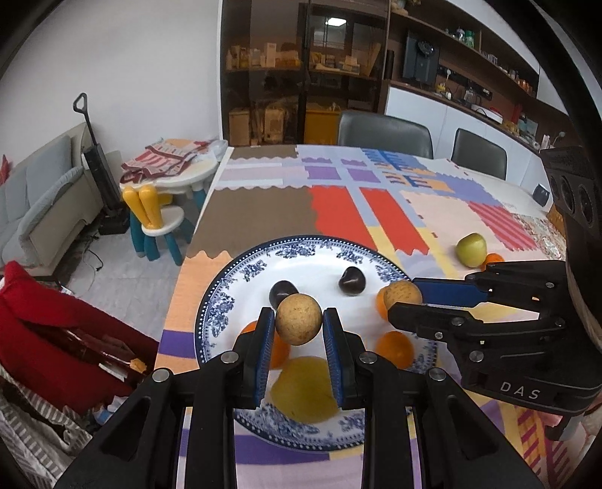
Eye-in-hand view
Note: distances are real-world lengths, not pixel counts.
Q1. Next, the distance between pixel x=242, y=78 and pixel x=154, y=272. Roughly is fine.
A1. 1195 millimeters

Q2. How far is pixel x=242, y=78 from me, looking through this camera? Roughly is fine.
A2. 938 millimeters

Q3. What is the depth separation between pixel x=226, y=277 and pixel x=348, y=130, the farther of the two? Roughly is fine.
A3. 400 millimeters

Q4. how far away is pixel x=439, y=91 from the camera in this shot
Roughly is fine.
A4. 1081 millimeters

